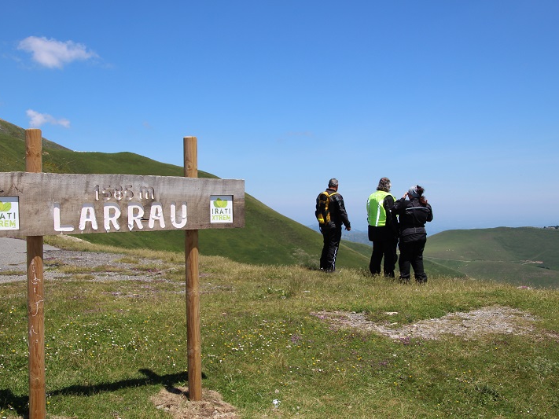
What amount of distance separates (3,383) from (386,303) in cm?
827

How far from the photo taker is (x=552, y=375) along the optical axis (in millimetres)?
7414

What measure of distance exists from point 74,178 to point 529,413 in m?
6.60

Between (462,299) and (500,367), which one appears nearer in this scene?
(500,367)

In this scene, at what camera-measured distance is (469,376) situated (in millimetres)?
7313

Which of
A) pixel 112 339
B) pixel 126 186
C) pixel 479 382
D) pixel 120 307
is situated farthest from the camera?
pixel 120 307

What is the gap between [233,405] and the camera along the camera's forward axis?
631cm

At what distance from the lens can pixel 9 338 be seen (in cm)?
816

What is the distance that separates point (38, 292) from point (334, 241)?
12907 mm

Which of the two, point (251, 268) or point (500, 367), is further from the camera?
point (251, 268)

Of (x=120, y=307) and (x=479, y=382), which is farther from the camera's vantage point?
(x=120, y=307)

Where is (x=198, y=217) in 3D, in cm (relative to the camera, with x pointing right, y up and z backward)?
(-113, -11, -653)

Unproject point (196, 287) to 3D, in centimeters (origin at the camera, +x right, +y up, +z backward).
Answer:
(-117, -109, -656)

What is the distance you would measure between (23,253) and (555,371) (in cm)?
2473

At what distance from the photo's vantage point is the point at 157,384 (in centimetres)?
676

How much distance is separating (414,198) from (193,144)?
10406mm

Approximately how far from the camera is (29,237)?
207 inches

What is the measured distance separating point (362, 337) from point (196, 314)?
378 cm

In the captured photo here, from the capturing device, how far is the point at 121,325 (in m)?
9.15

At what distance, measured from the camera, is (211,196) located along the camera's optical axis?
21.9 ft

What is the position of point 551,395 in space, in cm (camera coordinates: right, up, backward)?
(389, -266, -683)

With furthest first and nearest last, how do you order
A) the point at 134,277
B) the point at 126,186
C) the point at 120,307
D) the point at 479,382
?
the point at 134,277
the point at 120,307
the point at 479,382
the point at 126,186

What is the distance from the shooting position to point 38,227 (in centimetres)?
526
